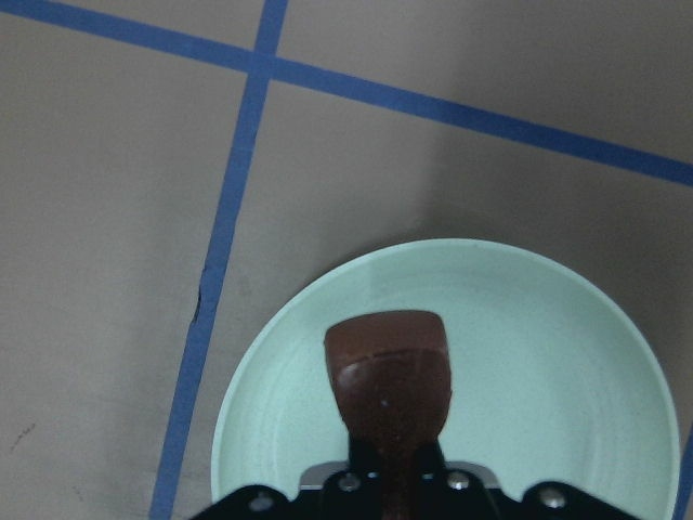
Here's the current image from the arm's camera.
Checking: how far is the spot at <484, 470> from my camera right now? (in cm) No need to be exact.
13

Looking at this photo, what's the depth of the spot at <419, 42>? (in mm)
221

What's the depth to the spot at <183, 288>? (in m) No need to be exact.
0.23

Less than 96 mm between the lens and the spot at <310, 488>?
no

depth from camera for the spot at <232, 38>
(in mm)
219

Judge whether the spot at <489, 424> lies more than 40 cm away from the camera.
no

